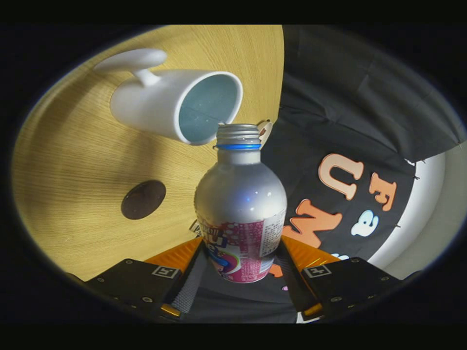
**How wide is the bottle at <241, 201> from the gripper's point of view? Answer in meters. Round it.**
0.06 meters

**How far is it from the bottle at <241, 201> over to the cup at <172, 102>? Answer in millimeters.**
74 millimeters

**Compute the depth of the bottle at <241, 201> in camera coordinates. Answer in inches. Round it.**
3 inches

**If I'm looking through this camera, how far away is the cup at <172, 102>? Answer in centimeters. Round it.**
7 centimeters

